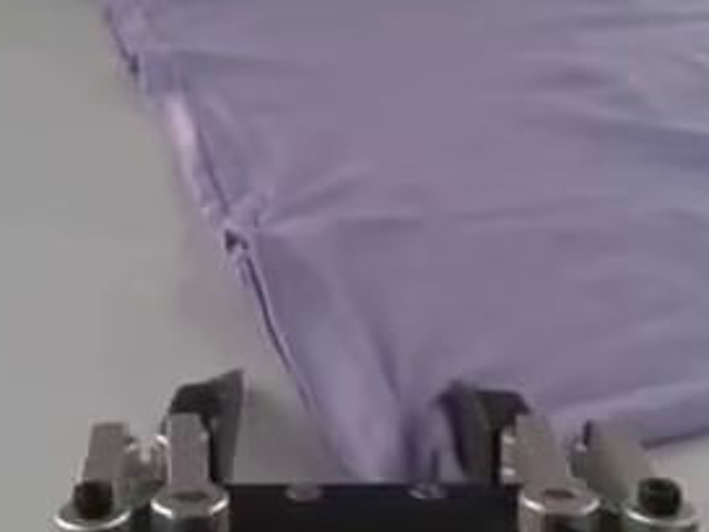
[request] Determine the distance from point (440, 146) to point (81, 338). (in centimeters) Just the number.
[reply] 18.9
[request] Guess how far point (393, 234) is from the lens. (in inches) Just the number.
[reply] 12.6
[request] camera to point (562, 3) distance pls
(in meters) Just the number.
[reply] 0.568
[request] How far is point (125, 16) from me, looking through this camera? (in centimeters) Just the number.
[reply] 46.4
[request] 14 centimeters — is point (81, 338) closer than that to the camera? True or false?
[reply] False
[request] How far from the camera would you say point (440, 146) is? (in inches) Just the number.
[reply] 15.1
